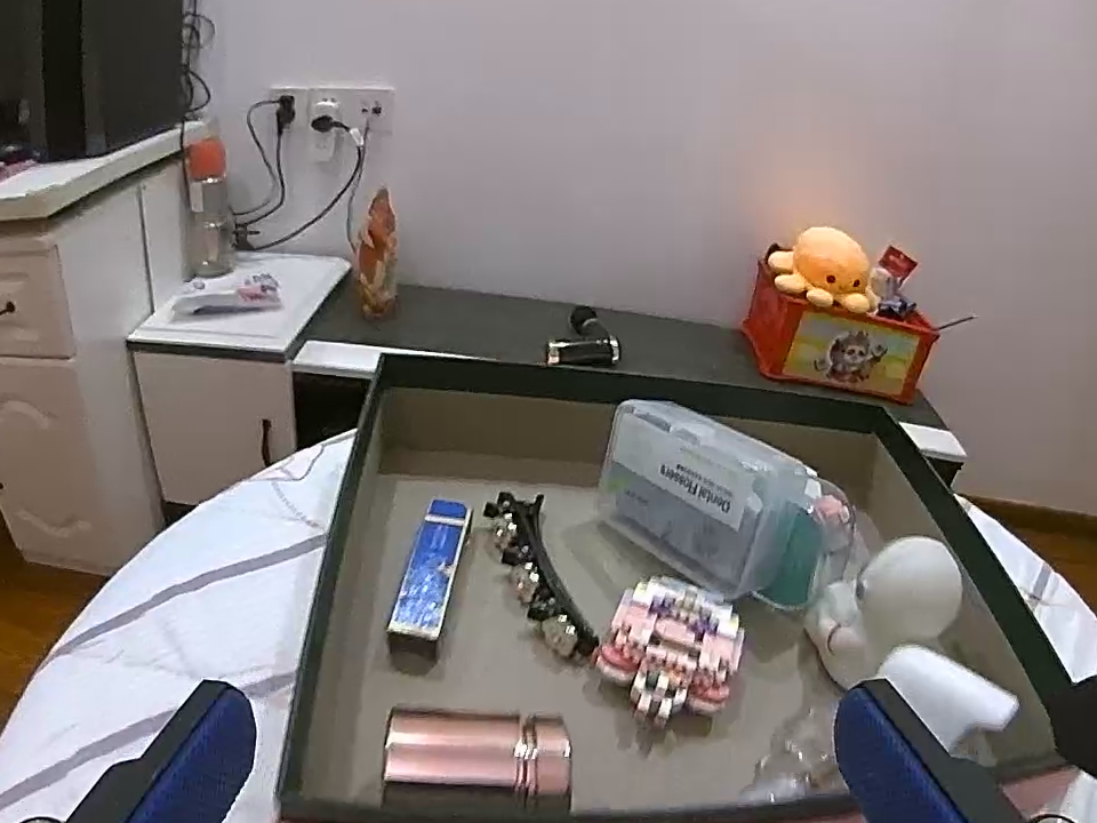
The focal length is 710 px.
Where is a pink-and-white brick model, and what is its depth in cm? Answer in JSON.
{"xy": [677, 646], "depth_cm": 25.1}
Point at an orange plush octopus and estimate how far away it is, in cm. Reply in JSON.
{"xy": [831, 265], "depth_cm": 110.2}
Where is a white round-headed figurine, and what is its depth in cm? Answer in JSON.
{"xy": [905, 589], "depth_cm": 24.0}
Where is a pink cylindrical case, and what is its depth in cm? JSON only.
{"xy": [477, 760], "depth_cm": 18.2}
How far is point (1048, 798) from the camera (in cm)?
20.1
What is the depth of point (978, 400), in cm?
146.4
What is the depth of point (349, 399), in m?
1.099
